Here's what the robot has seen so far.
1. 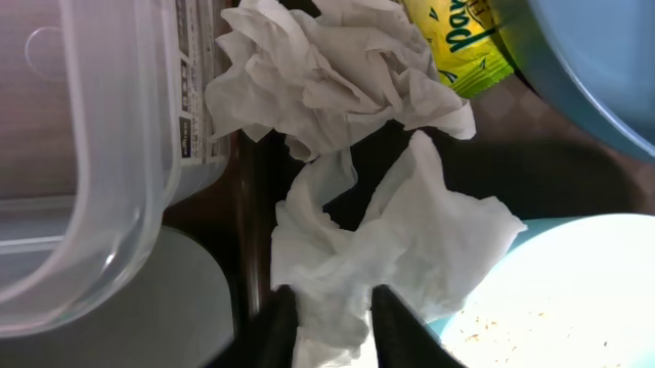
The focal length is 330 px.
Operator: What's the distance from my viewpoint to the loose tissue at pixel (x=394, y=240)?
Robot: 9.4cm
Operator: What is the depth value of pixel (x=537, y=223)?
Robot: 10.8cm
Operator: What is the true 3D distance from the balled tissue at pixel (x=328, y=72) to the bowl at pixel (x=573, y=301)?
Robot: 13.8cm
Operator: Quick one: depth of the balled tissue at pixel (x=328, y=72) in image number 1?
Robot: 9.8cm
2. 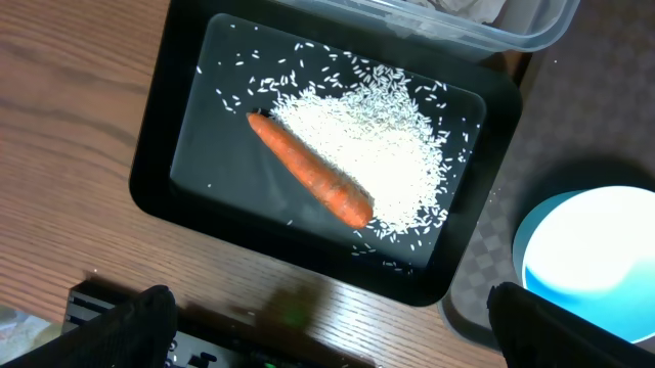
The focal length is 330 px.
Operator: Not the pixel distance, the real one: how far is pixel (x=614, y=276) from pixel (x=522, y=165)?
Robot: 12.2cm
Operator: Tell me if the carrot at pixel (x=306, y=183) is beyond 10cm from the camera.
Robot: yep
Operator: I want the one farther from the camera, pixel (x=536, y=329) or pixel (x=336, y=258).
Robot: pixel (x=336, y=258)
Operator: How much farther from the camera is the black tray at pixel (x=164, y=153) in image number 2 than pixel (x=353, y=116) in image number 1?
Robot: 18.4cm
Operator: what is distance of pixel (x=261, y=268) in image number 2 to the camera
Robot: 31.0cm
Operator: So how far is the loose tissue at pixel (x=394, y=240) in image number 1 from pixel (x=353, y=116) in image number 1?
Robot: 4.2cm
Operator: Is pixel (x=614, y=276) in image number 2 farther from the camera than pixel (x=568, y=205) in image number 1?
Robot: yep
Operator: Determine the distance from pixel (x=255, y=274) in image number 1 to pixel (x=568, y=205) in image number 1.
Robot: 14.0cm
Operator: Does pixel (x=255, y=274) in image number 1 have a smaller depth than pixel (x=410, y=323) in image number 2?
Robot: yep
